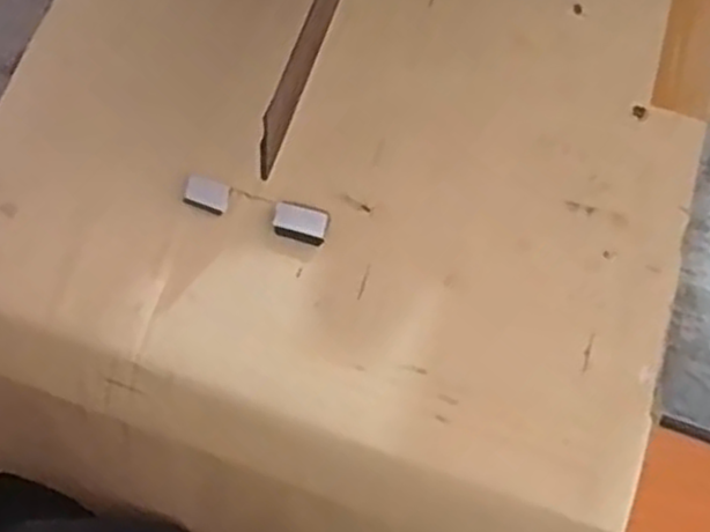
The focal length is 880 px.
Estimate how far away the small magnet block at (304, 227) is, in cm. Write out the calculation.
Edge pixels: (272, 214), (327, 231)
Physical span ≈ 2.5 cm
Span in pixels = √((327 − 272)² + (231 − 214)²) = 58 px
Depth = focal length × physical span ÷ span in pixels = 880 × 2.5 ÷ 58 = 37.9 cm
